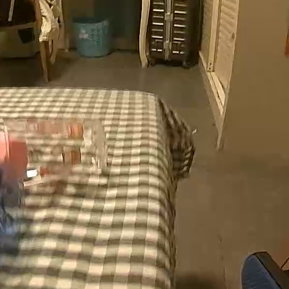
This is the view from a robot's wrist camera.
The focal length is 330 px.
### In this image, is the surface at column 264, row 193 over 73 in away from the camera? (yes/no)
no

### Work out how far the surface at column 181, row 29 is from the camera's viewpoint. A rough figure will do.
about 221 cm

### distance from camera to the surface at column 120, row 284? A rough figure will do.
about 21 cm

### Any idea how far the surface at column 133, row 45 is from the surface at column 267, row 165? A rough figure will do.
about 168 cm

